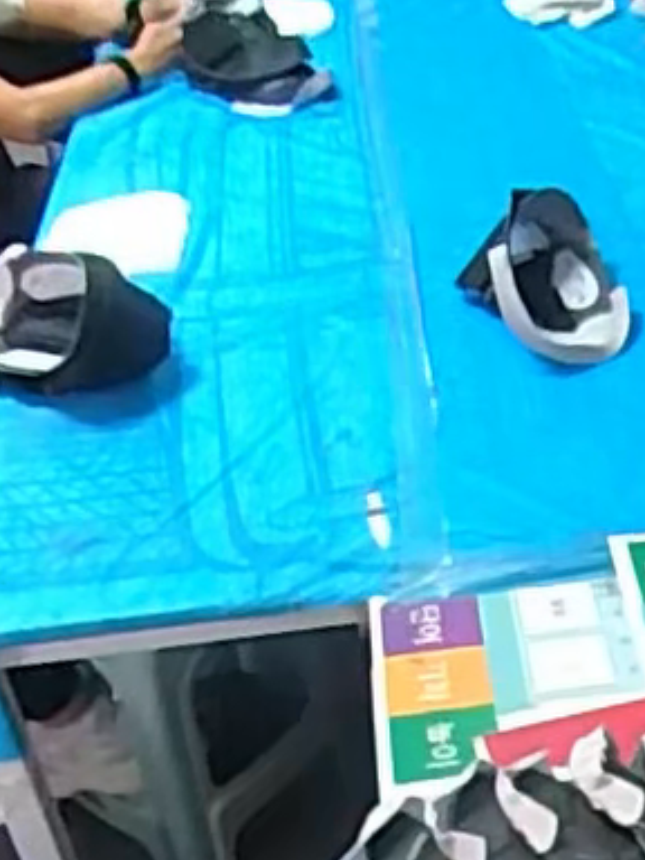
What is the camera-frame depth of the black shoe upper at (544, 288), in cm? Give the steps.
Opposite edges: (492, 229), (629, 341)
Physical span across the line of sight ≈ 20.9 cm
Span in pixels = √((629 - 492)² + (341 - 229)²) = 177 px
Focal length ≈ 1390 px
Distance from the camera = focal length × physical span / span in pixels = 1390 × 20.9 / 177 = 164.1 cm
